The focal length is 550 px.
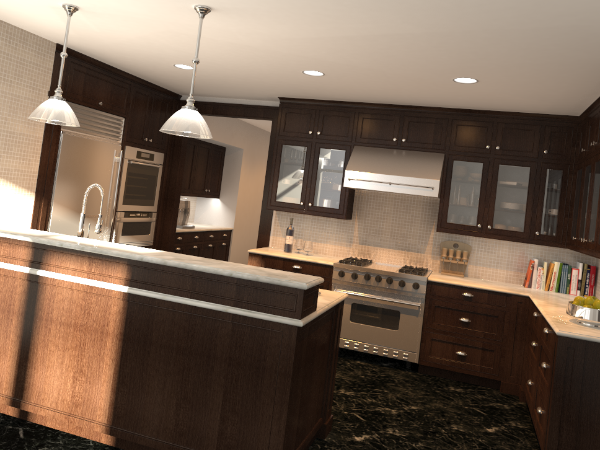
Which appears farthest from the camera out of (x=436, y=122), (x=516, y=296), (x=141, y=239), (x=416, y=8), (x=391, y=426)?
(x=141, y=239)

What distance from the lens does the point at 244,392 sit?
288 cm

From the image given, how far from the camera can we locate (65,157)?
4.98m

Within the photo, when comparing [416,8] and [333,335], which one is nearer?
[416,8]

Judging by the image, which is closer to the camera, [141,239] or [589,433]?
[589,433]

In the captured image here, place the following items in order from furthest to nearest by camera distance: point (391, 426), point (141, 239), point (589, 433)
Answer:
point (141, 239) > point (391, 426) > point (589, 433)

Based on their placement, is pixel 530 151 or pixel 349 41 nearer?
pixel 349 41

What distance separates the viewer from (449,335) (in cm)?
519

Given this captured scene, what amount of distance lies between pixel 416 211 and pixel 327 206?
949mm

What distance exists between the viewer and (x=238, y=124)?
27.1 ft

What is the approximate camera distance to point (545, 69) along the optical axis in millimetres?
3670

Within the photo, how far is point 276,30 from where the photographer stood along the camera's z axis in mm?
3524

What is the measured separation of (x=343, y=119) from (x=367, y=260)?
152 cm

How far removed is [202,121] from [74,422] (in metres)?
1.85

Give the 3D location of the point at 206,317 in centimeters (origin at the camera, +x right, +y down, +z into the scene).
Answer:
(-49, 48, 294)

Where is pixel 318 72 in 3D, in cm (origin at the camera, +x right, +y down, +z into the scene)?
(16, -131, 460)

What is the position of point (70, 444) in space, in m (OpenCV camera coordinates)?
(-1.27, 1.21, 3.16)

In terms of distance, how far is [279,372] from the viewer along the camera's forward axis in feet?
9.24

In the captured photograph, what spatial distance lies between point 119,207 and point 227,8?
10.6ft

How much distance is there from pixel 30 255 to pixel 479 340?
382cm

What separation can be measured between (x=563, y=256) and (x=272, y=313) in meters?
3.78

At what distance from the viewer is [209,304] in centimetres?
291

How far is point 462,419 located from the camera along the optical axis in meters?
4.28
